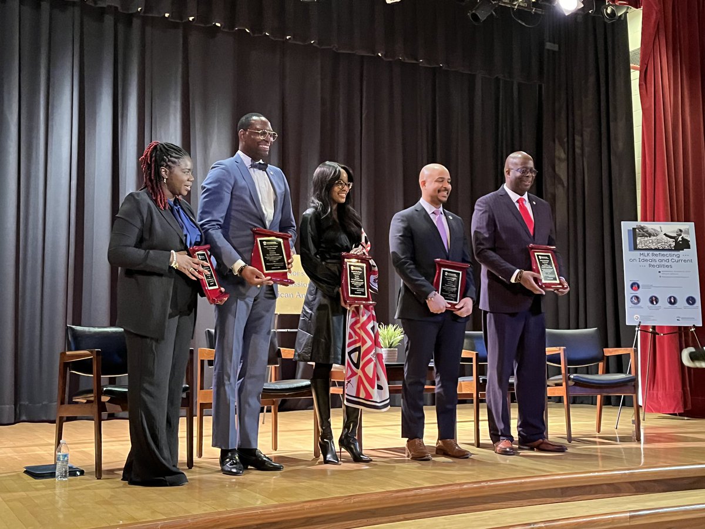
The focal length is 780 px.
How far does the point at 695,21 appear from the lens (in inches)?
271

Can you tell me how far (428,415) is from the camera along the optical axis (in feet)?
23.1

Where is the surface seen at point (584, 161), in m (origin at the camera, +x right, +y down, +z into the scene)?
(2.42, -1.07, 8.16)

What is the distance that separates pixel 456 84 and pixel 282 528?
6766 millimetres

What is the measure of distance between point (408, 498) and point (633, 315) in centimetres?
356

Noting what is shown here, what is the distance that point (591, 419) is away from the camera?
253 inches

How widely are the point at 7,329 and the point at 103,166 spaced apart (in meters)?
1.60

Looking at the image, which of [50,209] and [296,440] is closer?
[296,440]

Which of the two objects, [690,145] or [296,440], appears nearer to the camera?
[296,440]

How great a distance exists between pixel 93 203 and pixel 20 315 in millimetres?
1129

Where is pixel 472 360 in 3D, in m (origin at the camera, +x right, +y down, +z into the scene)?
(0.78, 0.63, 5.08)

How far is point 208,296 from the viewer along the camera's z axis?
11.0 ft

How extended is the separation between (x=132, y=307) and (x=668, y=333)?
4609 millimetres

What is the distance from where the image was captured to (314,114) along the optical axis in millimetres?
7930

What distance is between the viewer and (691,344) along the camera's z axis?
6.53 meters

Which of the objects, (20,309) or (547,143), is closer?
(20,309)

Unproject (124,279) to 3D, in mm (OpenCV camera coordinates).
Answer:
(-970, 64, 3328)

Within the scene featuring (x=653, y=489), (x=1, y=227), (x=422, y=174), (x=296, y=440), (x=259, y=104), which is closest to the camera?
(x=653, y=489)

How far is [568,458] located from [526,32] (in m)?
5.97

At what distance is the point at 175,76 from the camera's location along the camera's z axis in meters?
7.20

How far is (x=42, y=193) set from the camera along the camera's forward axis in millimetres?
6559

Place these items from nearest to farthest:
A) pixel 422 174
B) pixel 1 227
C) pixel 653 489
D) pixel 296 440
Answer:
pixel 653 489 < pixel 422 174 < pixel 296 440 < pixel 1 227

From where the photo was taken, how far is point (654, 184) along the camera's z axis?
6863 mm
